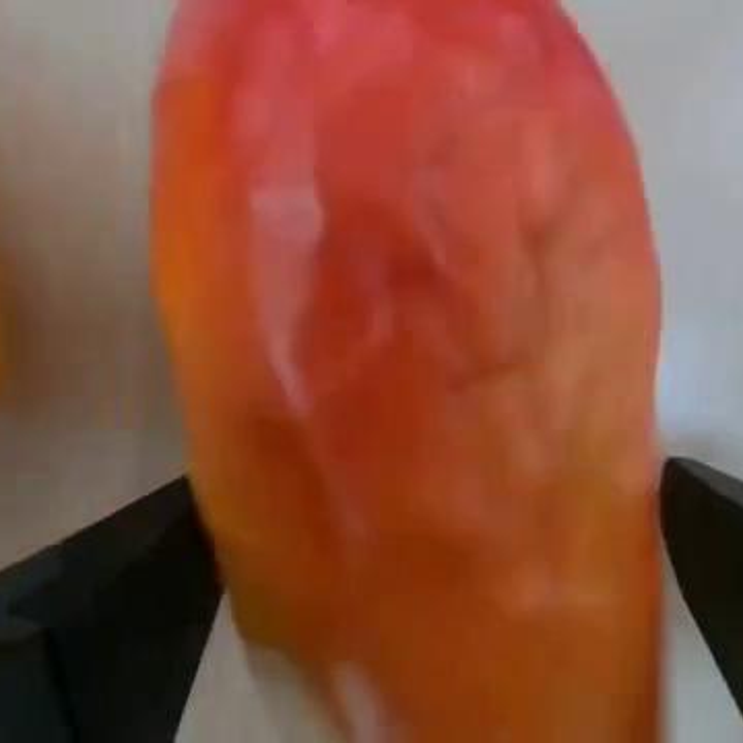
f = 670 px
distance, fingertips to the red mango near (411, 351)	38 mm
